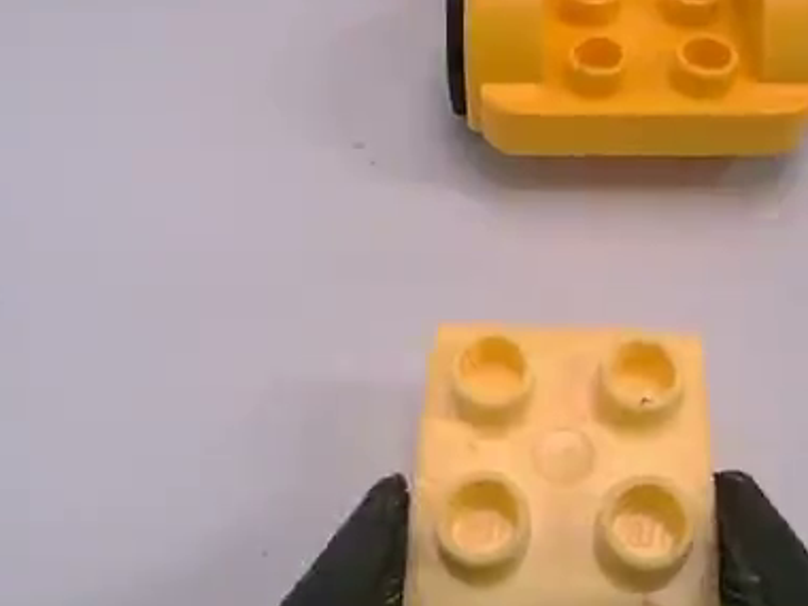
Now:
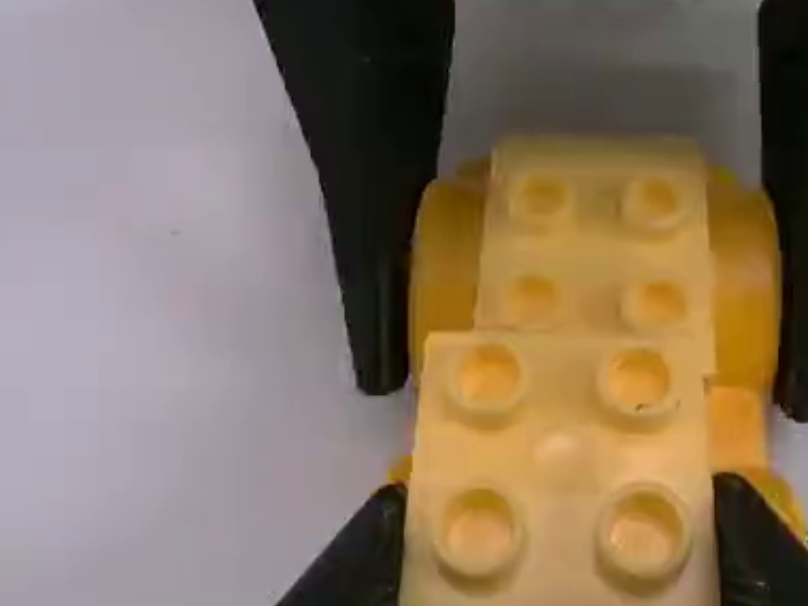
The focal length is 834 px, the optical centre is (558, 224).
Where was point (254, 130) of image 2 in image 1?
out of view
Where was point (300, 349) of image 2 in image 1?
out of view
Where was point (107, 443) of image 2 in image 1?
[205, 1]
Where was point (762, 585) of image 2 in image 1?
on the gripper
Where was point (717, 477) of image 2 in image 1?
on the gripper
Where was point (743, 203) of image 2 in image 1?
moved
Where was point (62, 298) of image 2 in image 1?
out of view
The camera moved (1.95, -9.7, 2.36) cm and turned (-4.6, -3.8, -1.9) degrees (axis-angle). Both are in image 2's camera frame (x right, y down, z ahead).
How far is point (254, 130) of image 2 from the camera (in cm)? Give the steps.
Match in image 1: out of view, so can't triangulate
Depth by eye ~ 17.6 cm
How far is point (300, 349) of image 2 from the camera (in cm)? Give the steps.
Match in image 1: out of view, so can't triangulate
Depth by eye ~ 15.0 cm
